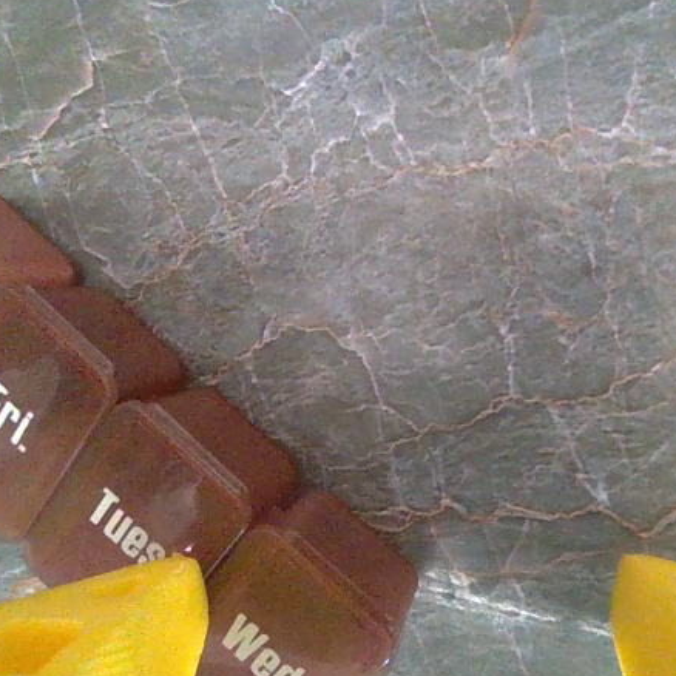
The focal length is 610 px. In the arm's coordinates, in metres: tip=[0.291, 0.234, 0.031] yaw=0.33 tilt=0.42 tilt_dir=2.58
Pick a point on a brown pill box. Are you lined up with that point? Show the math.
Brown pill box: at (312, 594)
Spot straight below the gripper: (430, 543)
Gap right in the image ≈ -0.014 m
Gap up in the image ≈ -0.001 m
Image right, in the arm's axes = (cos(yaw), sin(yaw)) = (cos(0.33), sin(0.33)) = (0.946, 0.324)
Image up, in the arm's axes = (-sin(yaw), cos(yaw)) = (-0.324, 0.946)
Move = gap right × image right + gap up × image up = -0.014 × (0.946, 0.324) + (-0.001) × (-0.324, 0.946) = (-0.013, -0.005) m
Goal = tip + move = (0.291, 0.234) + (-0.013, -0.005) = (0.278, 0.229) m
Length of the move = √((-0.013)² + (-0.005)²) = 0.014 m
Lined up (within 0.02 m)? 0.014 < 0.02, so yes
